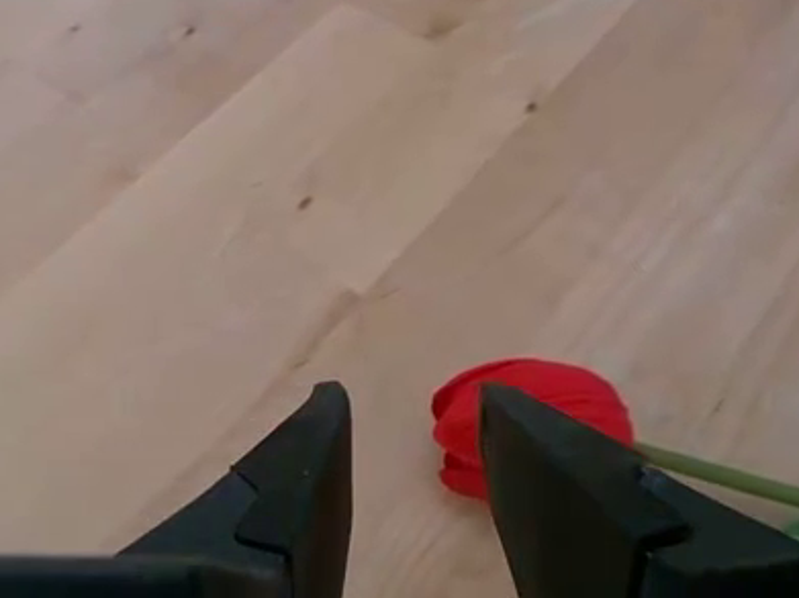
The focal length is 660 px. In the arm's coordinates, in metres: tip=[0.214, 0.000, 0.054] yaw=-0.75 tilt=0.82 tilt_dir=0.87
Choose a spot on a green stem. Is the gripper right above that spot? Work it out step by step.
Green stem: pixel (722, 476)
Where the gripper would land: (404, 499)
Offset right in the picture ≈ 0.080 m
Offset up in the picture ≈ 0.004 m
Picture right, in the arm's axes = (cos(yaw), sin(yaw)) = (cos(-0.75), sin(-0.75)) = (0.732, -0.682)
Picture up, in the arm's axes = (-sin(yaw), cos(yaw)) = (0.682, 0.732)
Move = offset right · picture right + offset up · picture up = 0.080 · (0.732, -0.682) + 0.004 · (0.682, 0.732) = (0.061, -0.052) m
Goal = tip + move = (0.214, 0.000) + (0.061, -0.052) = (0.275, -0.052) m
Length of the move = √(0.061² + (-0.052)²) = 0.080 m
Lined up (within 0.02 m)? 0.080 ≥ 0.02, so no
